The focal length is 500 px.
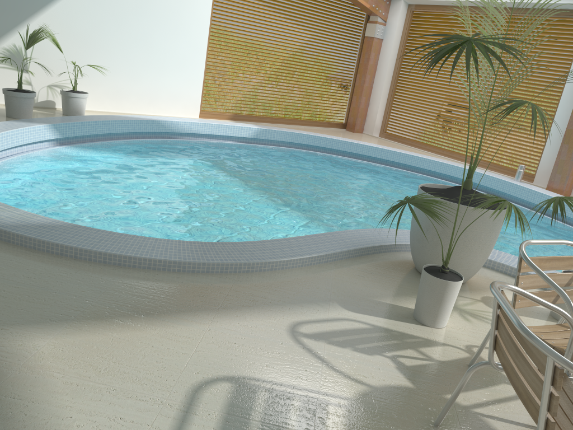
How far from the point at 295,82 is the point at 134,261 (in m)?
14.5

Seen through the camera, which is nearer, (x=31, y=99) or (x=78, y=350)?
(x=78, y=350)

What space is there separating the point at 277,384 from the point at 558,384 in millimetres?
1181

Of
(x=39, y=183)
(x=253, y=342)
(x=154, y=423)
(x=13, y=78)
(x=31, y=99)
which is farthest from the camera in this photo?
(x=13, y=78)

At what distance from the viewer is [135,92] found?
28.7 feet

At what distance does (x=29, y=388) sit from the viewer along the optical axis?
1.96 meters

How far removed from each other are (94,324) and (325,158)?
24.2 feet

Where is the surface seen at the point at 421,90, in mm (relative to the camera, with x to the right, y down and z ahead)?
(3053, -2824, 11256)

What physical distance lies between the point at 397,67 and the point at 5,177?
8.86 m

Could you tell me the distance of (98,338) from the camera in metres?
2.35

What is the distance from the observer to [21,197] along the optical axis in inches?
184

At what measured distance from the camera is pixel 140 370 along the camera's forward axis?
2174 millimetres

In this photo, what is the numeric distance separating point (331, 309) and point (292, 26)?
9030mm

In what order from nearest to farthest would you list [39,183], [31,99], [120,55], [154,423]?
1. [154,423]
2. [39,183]
3. [31,99]
4. [120,55]

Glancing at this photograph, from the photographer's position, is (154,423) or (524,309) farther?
(524,309)

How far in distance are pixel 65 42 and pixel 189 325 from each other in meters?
6.86

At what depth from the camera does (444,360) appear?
2.68m

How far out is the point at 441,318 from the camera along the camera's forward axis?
3007 mm

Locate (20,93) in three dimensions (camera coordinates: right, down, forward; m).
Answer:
(-3.59, -1.64, 6.70)

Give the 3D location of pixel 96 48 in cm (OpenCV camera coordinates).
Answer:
(-311, -273, 812)

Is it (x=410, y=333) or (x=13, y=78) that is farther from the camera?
(x=13, y=78)

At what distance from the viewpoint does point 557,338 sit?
7.73 ft

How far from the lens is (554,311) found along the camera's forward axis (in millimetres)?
1986
